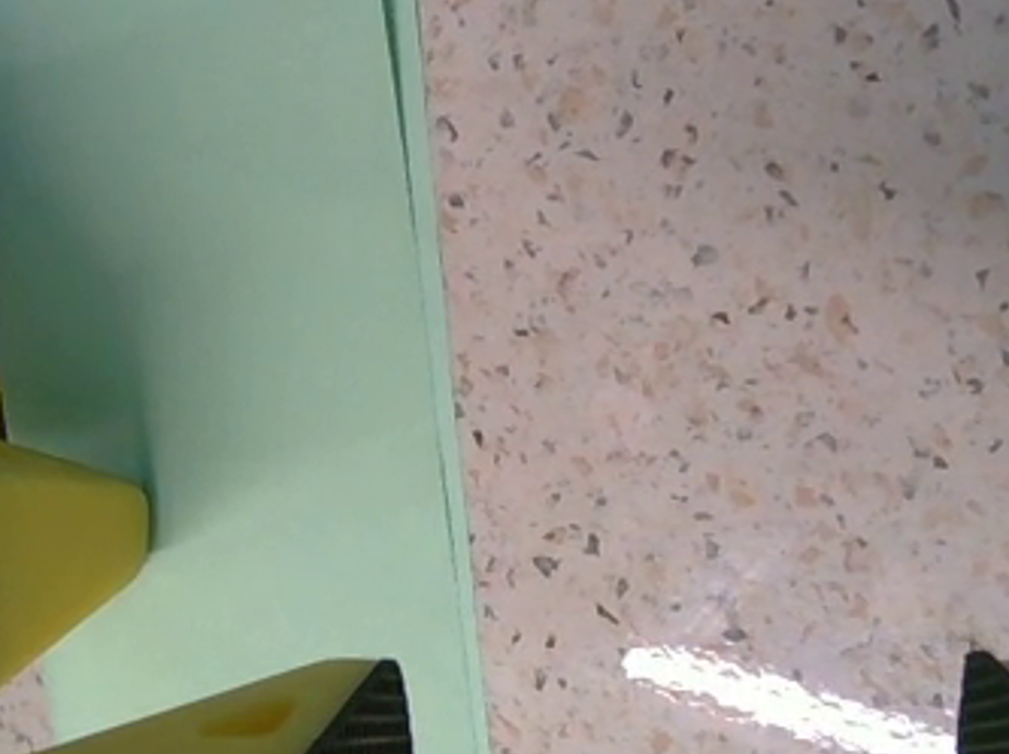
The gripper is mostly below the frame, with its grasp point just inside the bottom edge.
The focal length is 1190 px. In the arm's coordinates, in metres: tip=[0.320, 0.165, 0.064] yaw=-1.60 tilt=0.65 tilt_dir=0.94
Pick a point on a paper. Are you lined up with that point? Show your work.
Paper: pixel (189, 46)
Where the gripper would land if lowered vertically: (934, 526)
Error right in the image ≈ -0.124 m
Error up in the image ≈ 0.061 m
Image right, in the arm's axes = (cos(yaw), sin(yaw)) = (cos(-1.60), sin(-1.60)) = (-0.029, -1.000)
Image up, in the arm's axes = (-sin(yaw), cos(yaw)) = (1.000, -0.029)
Move = error right * image right + error up * image up = -0.124 * (-0.029, -1.000) + 0.061 * (1.000, -0.029) = (0.065, 0.122) m
New position = tip + move = (0.320, 0.165) + (0.065, 0.122) = (0.385, 0.287) m
Distance to move = sqrt(0.065^2 + 0.122^2) = 0.138 m
Lined up (within 0.02 m)? 0.138 >= 0.02, so no
